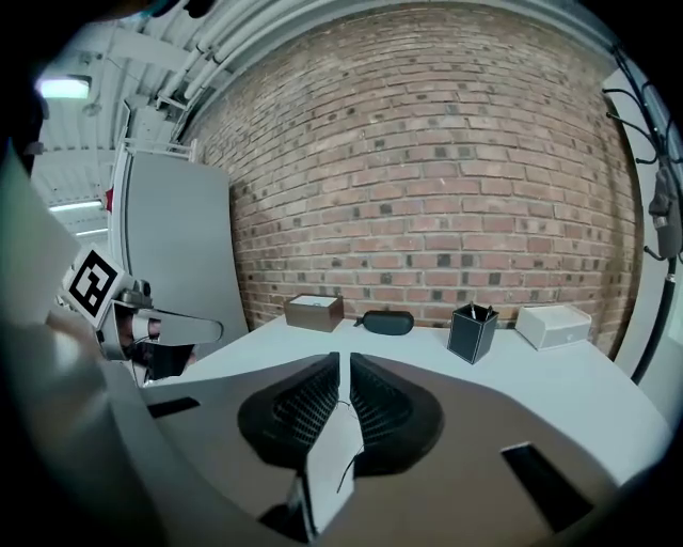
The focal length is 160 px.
**Question:** Depth of the spot at (323, 309) from the viewer? [inches] Use a full sentence.
**Answer:** Seen from the camera, the spot at (323, 309) lies at a depth of 20.5 inches.

**Question:** What distance is the spot at (279, 235) from the camera at? [inches] Use a full sentence.
**Answer:** From where the picture was taken, the spot at (279, 235) is about 27.1 inches away.

**Question:** what is distance of the spot at (412, 362) to the camera
[inches] Use a full sentence.
**Answer:** Measured from the camera, the spot at (412, 362) is 14.0 inches away.

**Question:** Give me the depth of the spot at (220, 222). [inches] Use a full sentence.
**Answer:** The spot at (220, 222) is at a depth of 25.9 inches.

